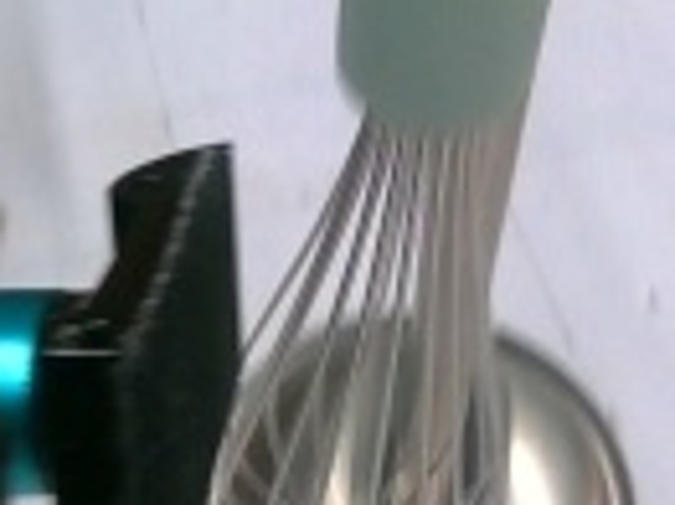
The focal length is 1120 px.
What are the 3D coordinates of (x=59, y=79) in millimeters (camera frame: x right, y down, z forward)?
(-121, -76, 488)

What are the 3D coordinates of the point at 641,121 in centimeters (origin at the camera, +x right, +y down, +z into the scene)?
(13.3, -5.8, 48.3)

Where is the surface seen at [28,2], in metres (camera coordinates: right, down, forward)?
(-0.143, -0.116, 0.516)

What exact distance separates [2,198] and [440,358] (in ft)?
0.748

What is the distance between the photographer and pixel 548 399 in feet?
1.306

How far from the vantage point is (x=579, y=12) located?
52.2 cm

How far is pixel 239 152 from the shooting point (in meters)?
0.468

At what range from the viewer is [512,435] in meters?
0.390

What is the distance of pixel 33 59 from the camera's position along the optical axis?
496 mm

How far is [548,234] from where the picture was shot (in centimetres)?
44.7

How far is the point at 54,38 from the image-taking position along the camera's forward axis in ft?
1.652

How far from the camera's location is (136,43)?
1.646 ft

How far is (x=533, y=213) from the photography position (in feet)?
1.484
